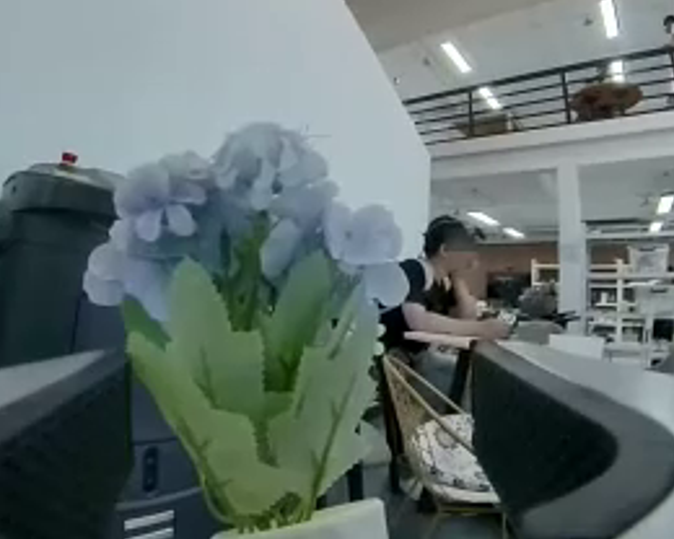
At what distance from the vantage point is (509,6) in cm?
503.2

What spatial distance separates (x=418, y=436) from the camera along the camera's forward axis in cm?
112.8

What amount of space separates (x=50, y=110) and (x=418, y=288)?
1.660 meters

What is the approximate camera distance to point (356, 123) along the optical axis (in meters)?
2.478

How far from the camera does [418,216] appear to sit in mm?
3329

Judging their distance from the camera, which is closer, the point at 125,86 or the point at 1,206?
the point at 1,206

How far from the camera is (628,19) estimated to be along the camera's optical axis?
4.830 m

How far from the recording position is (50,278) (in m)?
0.530

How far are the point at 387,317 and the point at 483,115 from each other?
16.931ft

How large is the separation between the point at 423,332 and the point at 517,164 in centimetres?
410.6

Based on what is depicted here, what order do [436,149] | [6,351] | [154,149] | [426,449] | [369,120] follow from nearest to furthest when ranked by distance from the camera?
[6,351] < [426,449] < [154,149] < [369,120] < [436,149]

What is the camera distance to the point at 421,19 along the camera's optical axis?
589.1 cm

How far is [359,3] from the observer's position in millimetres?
6465

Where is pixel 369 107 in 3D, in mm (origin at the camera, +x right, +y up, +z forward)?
(243, 1139, 2622)

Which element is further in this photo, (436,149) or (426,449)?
(436,149)

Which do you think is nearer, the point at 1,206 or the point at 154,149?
the point at 1,206

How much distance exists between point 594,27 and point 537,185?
10.528 feet

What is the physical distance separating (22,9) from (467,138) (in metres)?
5.589

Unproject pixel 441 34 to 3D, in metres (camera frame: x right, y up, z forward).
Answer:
(1.905, 3.968, 5.879)

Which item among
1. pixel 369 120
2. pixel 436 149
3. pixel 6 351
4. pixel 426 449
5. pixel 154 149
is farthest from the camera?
pixel 436 149

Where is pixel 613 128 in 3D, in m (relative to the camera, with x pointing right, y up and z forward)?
(3.418, 1.535, 4.073)

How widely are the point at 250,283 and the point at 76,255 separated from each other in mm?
558

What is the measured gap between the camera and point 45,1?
91.6 cm
